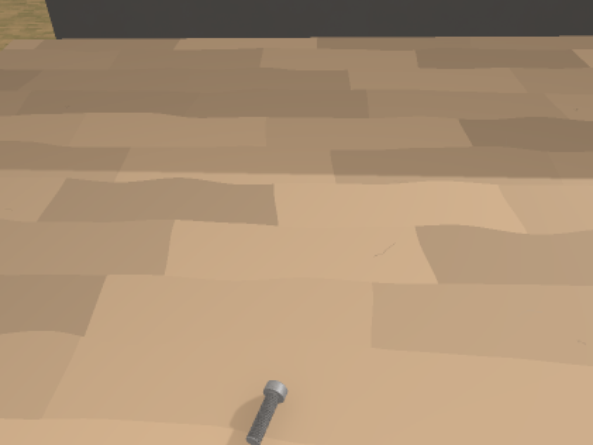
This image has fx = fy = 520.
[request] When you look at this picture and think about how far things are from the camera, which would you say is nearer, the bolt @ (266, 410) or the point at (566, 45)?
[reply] bolt @ (266, 410)
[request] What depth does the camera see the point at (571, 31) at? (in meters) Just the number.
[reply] 0.623
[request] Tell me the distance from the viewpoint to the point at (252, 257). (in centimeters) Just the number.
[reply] 27.9
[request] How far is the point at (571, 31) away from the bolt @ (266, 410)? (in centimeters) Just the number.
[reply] 60.2
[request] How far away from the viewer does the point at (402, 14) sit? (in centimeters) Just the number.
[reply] 60.9
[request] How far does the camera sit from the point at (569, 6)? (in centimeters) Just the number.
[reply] 60.4
